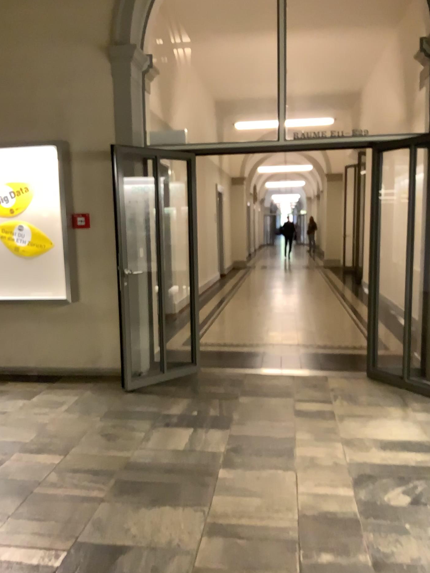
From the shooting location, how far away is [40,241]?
15.5ft

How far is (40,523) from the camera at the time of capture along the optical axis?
96.5 inches

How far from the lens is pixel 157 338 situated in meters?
4.55

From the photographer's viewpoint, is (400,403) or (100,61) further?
(100,61)

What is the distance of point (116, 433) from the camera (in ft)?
11.5

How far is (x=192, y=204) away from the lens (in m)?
4.64

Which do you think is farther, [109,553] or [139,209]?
[139,209]

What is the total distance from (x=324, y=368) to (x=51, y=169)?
3166 millimetres

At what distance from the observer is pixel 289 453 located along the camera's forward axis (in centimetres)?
314

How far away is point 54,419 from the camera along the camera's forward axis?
3759 mm

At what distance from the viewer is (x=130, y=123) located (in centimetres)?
447

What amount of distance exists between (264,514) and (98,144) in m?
3.48

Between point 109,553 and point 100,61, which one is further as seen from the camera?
point 100,61

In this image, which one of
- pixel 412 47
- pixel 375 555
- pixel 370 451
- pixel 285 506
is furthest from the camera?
pixel 412 47

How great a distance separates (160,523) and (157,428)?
1.15 meters

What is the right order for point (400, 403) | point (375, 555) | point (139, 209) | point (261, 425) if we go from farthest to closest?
point (139, 209) → point (400, 403) → point (261, 425) → point (375, 555)

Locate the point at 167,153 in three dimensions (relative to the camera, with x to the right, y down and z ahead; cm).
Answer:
(-42, -118, 440)

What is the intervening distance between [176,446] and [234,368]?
159 centimetres

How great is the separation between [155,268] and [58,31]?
231cm

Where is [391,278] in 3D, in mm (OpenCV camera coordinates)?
(1570, -73, 4405)

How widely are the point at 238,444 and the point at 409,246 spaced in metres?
2.17

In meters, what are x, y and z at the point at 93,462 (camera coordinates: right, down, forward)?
(-0.75, 1.09, 3.06)

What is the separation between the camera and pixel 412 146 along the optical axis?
4.01 meters
